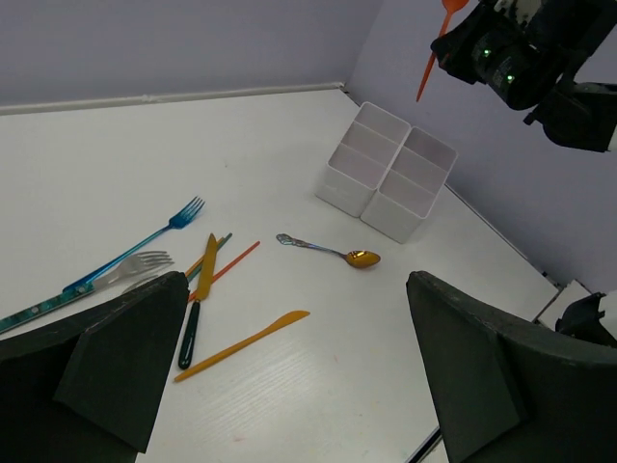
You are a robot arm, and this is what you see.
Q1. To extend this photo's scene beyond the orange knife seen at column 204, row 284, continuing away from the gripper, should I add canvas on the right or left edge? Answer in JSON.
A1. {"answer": "left"}

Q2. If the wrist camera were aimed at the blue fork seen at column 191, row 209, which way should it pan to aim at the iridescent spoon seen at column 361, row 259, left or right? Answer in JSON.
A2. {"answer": "right"}

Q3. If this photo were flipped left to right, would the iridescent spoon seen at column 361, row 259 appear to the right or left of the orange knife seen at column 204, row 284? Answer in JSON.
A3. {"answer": "left"}

